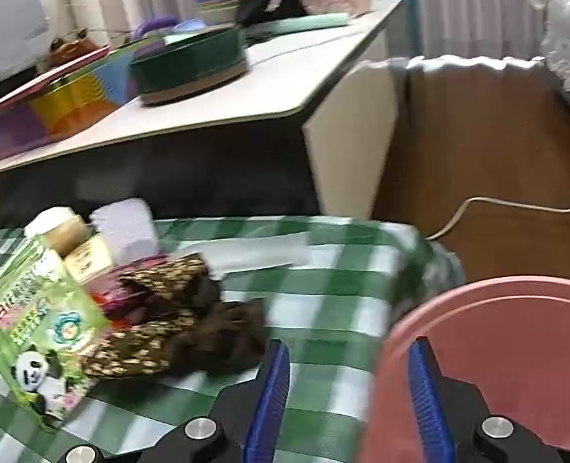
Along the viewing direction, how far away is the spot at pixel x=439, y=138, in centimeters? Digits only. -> 113.1
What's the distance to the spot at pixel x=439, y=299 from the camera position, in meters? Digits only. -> 0.287
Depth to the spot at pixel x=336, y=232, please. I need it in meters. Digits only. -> 0.332
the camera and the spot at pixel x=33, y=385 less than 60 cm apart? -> yes
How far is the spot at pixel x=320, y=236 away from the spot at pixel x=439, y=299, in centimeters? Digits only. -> 10.8
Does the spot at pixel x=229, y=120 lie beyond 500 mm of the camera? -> no
